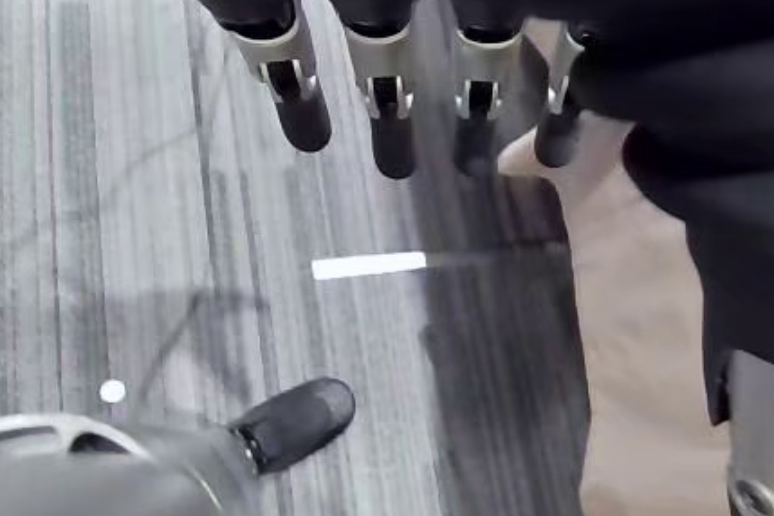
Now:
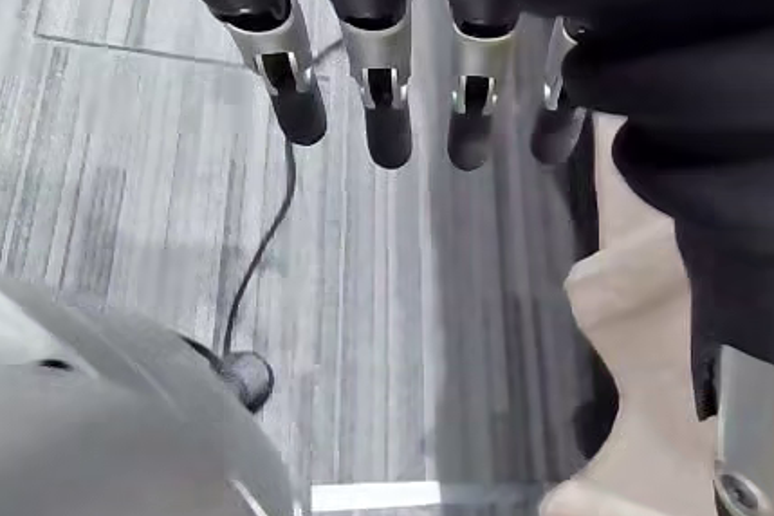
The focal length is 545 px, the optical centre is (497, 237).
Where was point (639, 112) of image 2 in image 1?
on the gripper
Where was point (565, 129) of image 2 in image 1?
on the gripper
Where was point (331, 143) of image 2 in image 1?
out of view
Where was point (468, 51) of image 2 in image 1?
on the gripper
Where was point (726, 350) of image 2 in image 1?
on the gripper
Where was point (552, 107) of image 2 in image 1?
on the gripper
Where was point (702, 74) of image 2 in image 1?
on the gripper
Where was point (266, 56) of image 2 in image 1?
on the gripper
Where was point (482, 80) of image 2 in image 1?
on the gripper
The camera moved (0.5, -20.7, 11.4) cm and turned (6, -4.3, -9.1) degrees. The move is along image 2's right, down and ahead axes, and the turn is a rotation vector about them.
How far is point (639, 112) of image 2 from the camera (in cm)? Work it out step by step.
Match in image 1: it moves with the camera, so can't triangulate
Depth ≈ 6.3 cm
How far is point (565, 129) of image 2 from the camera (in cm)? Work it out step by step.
Match in image 1: it moves with the camera, so can't triangulate
Depth ≈ 14.7 cm
